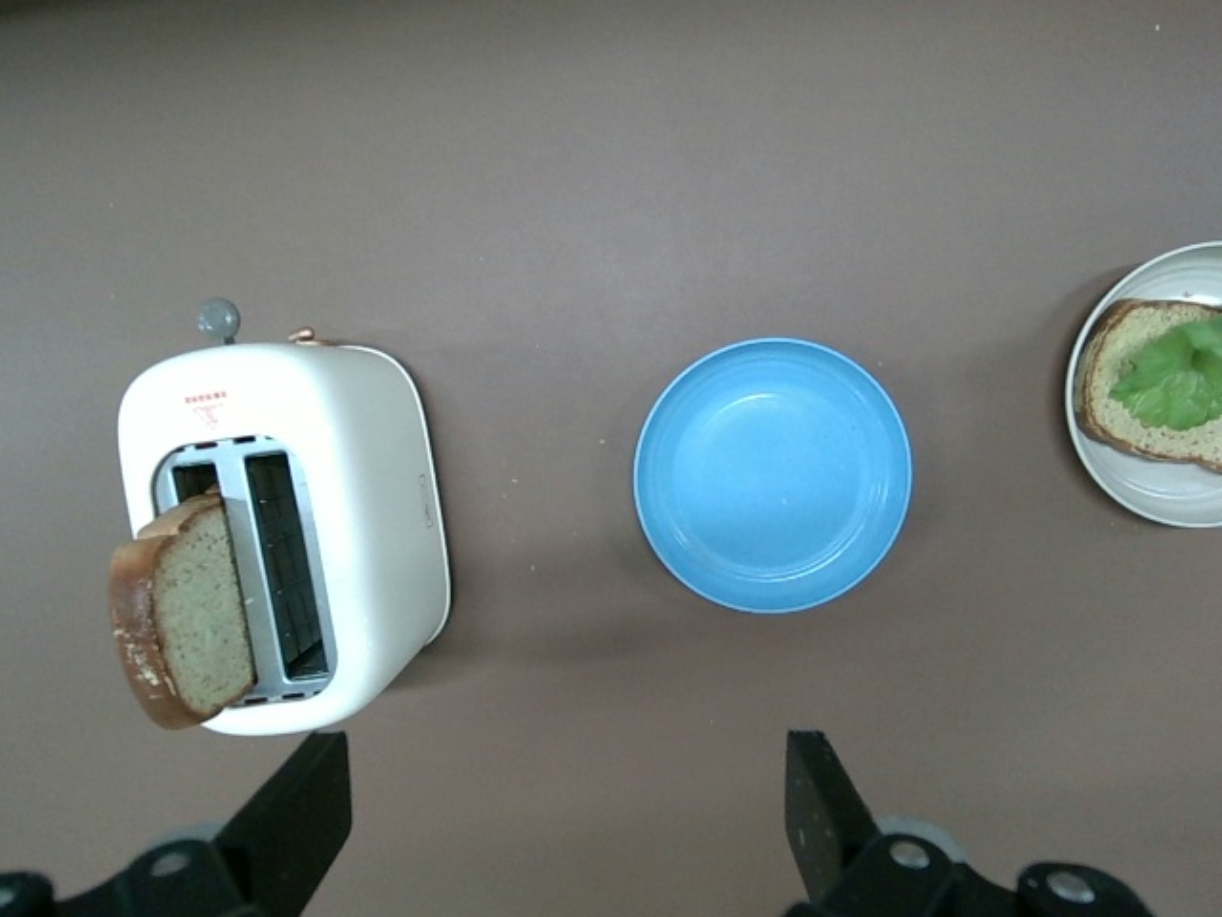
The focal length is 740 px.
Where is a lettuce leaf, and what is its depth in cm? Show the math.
Pixel: (1169, 386)
Opposite edges: (1165, 333), (1165, 426)
Span in pixels = 426 - 333 = 93 px
Real span: about 6.4 cm
Depth = focal length * real span / span in pixels = 740 * 6.4 / 93 = 50.9 cm
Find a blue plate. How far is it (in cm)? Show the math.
Pixel: (774, 457)
Opposite edges: (634, 475), (911, 475)
Span in pixels = 911 - 634 = 277 px
Real span: about 19.9 cm
Depth = focal length * real span / span in pixels = 740 * 19.9 / 277 = 53.2 cm
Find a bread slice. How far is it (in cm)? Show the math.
Pixel: (176, 593)
Opposite edges: (158, 517), (199, 723)
Span in pixels = sqrt((199 - 158)^2 + (723 - 517)^2) = 210 px
Real span: about 10.4 cm
Depth = focal length * real span / span in pixels = 740 * 10.4 / 210 = 36.6 cm
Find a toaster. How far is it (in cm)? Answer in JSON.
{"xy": [308, 430], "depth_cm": 39.9}
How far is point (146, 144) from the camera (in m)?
0.54
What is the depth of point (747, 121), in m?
0.52
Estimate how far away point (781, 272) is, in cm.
53.6
